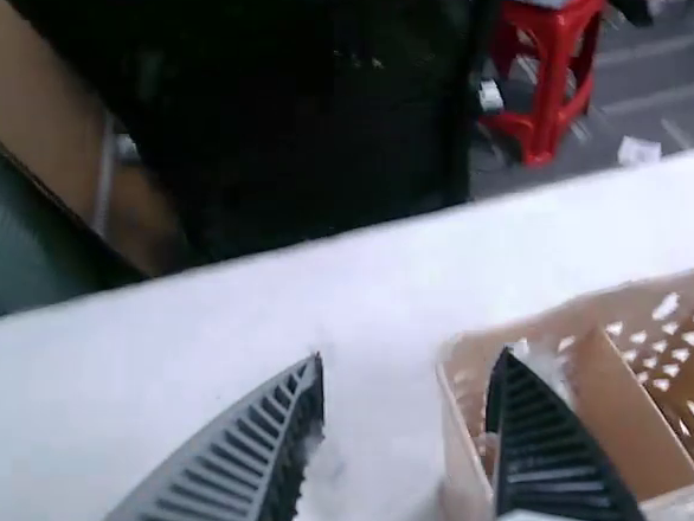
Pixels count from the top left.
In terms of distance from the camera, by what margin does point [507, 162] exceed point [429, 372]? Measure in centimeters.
approx. 103.2 cm
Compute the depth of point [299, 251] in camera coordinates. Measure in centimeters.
approx. 44.3 cm
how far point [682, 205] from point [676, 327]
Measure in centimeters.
approx. 19.2 cm
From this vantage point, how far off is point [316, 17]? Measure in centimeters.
approx. 53.2 cm
